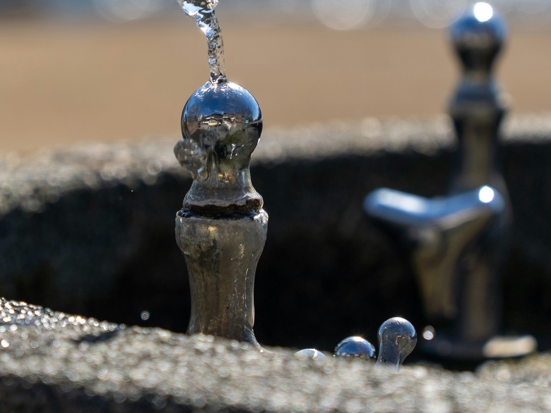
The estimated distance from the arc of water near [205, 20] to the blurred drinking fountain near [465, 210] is sixteen centimetres.
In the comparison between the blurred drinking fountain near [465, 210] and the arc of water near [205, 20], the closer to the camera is the arc of water.
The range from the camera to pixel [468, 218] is sixty-one centimetres.
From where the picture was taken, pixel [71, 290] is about sixty centimetres away.
